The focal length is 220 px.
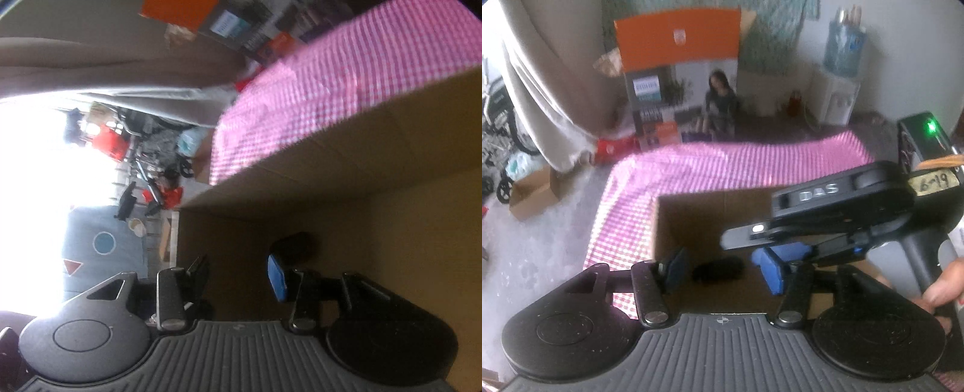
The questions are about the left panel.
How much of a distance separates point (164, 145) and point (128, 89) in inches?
25.65

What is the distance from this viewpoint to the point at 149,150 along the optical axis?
4.269 ft

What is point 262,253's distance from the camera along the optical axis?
24.1 cm

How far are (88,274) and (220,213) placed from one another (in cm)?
189.5

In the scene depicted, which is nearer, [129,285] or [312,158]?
[129,285]

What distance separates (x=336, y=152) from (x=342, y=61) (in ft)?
0.502

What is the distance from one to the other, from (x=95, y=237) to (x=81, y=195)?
0.385 metres

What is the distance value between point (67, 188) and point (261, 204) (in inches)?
78.29

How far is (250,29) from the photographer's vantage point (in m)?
0.555

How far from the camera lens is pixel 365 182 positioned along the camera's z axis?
13.4 centimetres

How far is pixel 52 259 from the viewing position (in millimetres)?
1342

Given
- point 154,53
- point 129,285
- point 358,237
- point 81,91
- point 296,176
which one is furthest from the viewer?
point 154,53

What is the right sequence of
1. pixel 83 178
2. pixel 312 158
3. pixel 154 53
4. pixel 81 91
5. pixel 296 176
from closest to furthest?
1. pixel 312 158
2. pixel 296 176
3. pixel 81 91
4. pixel 154 53
5. pixel 83 178

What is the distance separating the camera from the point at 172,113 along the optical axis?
3.365 ft

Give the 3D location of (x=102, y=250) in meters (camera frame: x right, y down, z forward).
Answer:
(-1.171, 0.376, 1.611)

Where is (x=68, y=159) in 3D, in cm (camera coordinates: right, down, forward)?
(-150.9, -40.9, 150.0)

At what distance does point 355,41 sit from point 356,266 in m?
0.216

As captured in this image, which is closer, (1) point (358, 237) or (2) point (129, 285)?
(2) point (129, 285)

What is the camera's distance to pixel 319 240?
7.47 inches

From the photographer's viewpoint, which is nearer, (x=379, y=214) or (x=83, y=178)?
(x=379, y=214)

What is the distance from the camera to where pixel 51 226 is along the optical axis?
4.510 feet

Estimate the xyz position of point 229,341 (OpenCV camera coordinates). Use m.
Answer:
(-0.003, 0.036, 0.052)

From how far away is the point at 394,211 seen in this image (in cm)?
13.8
